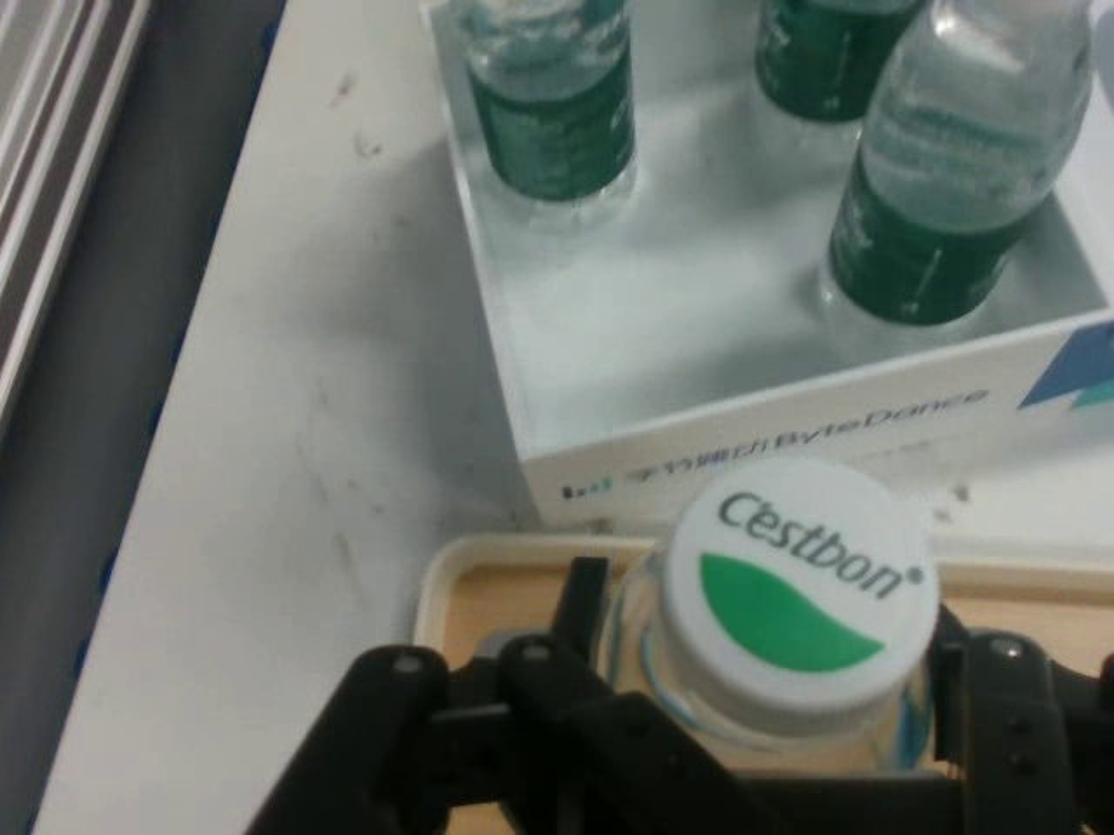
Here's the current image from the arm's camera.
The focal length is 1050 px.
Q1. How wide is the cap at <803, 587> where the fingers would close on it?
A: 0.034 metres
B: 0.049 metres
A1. A

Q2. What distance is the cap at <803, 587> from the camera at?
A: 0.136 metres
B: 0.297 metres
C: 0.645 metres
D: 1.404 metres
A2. A

